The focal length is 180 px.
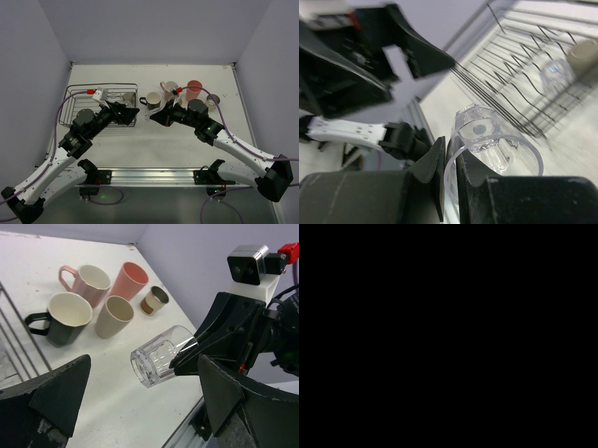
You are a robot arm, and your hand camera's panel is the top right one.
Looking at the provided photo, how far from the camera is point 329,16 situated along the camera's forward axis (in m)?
0.187

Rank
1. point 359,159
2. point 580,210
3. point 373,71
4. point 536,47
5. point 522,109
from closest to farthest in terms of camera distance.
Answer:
point 580,210 → point 373,71 → point 522,109 → point 536,47 → point 359,159

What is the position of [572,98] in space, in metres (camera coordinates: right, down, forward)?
(0.243, -0.033, 0.368)

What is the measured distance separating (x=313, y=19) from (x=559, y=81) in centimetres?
34.3

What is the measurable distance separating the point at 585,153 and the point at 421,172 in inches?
13.26

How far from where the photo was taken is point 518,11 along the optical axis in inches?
24.33

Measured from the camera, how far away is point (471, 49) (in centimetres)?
68.8

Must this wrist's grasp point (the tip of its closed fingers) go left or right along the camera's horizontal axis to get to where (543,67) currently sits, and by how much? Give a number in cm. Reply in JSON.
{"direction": "right", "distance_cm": 16.8}

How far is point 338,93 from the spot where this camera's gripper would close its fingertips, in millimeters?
106

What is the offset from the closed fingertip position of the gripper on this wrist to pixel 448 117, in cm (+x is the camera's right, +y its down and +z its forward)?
(-1.0, -1.1, 43.8)

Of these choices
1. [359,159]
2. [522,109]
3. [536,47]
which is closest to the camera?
[522,109]

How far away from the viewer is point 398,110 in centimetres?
78.3

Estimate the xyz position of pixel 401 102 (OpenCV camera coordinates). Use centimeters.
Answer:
(-21.3, -5.4, 76.4)

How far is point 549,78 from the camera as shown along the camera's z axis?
318 mm

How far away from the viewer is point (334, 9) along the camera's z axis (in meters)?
0.192

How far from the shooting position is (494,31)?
648 millimetres

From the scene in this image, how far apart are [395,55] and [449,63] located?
0.507 meters

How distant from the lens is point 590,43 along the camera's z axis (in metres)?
0.315

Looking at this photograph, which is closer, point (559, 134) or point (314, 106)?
point (314, 106)

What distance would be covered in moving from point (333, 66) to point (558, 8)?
0.598 meters

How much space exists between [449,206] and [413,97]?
47.7 cm

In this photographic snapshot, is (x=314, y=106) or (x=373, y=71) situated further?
(x=373, y=71)

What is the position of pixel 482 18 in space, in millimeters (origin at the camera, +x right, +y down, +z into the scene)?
(114, -359, 679)

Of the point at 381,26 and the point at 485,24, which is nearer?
the point at 381,26

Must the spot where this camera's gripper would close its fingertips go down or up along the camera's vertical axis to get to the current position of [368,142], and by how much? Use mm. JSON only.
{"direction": "down", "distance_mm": 50}

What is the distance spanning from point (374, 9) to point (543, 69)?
28.6cm

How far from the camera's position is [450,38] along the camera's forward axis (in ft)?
2.229
